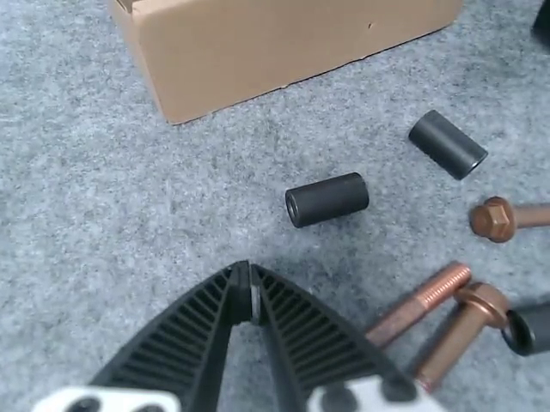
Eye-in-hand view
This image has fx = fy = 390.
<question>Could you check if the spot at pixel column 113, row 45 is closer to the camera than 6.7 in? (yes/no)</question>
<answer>no</answer>
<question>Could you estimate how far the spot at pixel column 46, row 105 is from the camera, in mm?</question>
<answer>I'd say 207 mm.</answer>
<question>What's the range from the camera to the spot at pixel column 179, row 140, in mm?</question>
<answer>About 200 mm.</answer>
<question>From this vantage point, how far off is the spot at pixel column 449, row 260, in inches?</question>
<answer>6.9 in or so.</answer>
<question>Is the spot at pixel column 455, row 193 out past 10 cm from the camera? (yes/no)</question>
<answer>yes</answer>
